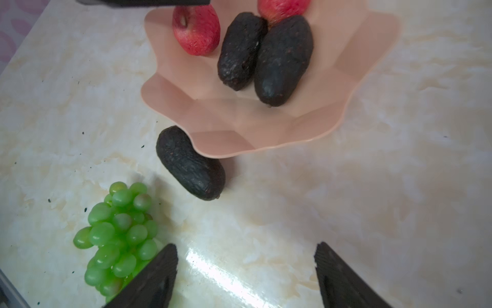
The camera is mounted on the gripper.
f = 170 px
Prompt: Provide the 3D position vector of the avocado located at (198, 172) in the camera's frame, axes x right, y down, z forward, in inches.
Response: (-1.8, 0.7, 6.7)

